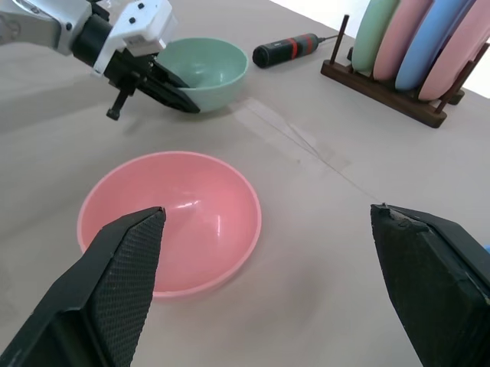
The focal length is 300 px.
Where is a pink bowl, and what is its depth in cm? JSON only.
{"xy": [211, 231], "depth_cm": 27.9}
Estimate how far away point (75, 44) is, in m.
0.301
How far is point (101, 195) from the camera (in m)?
0.239
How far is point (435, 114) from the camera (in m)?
0.450
